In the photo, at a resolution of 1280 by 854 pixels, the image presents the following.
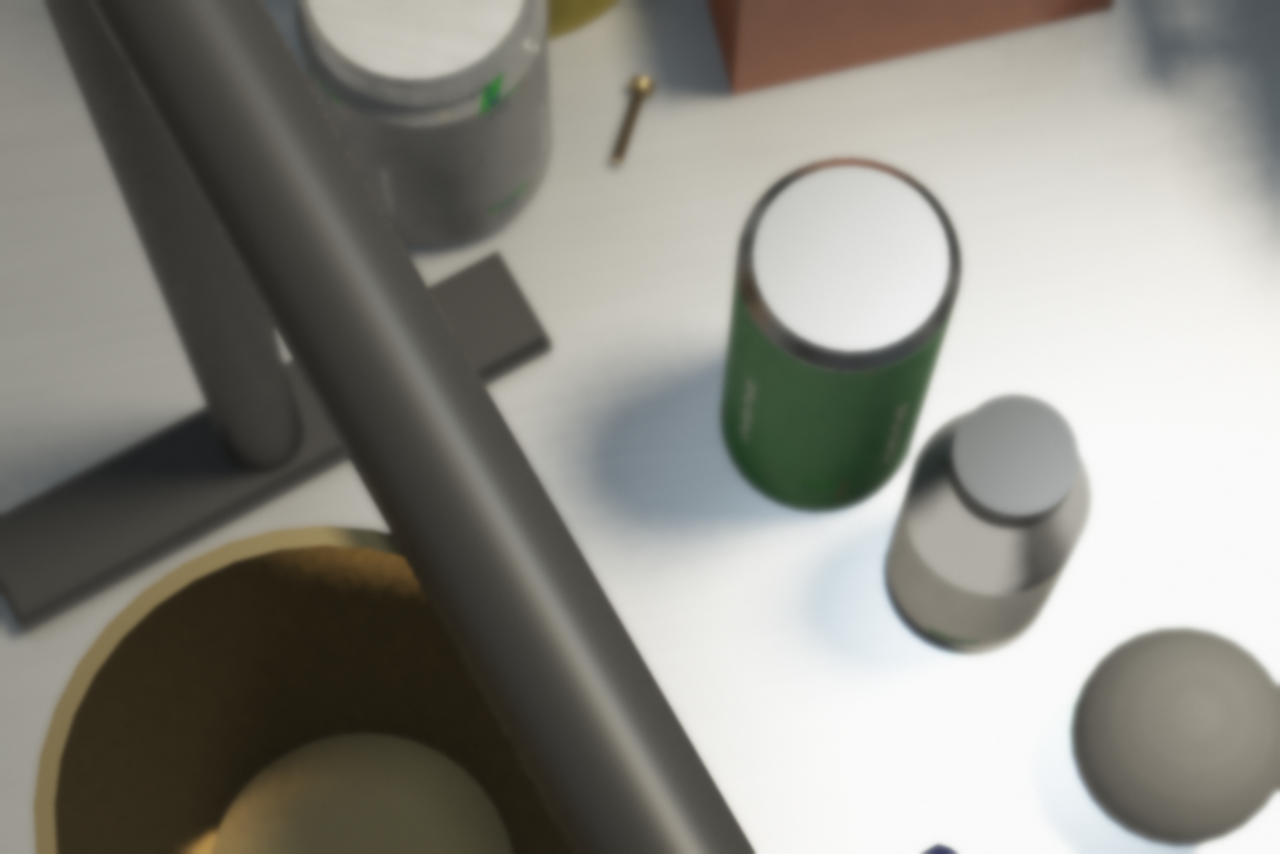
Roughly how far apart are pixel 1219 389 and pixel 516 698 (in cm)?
48.5

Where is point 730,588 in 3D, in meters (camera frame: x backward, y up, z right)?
(-0.892, -0.043, 0.024)

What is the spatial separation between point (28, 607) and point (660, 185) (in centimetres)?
20.7

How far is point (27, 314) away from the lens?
91.2 centimetres

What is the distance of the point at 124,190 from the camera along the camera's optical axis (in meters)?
0.69

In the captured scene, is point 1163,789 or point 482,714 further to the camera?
point 1163,789

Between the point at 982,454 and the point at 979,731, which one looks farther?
the point at 979,731

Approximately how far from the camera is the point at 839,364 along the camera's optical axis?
772mm

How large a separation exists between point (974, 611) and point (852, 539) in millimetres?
66

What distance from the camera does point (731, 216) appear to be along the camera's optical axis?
0.92 meters

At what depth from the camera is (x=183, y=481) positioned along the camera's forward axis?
88.7 cm

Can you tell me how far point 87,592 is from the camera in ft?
2.89

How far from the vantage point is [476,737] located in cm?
53.2

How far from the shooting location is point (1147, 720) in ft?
2.71

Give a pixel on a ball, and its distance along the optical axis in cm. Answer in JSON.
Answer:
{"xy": [1178, 735], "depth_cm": 82.4}

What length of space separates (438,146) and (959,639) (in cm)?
18.5

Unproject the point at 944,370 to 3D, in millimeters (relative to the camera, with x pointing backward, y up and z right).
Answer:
(-909, 15, 83)

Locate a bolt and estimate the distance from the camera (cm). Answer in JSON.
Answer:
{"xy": [631, 117], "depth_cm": 92.4}
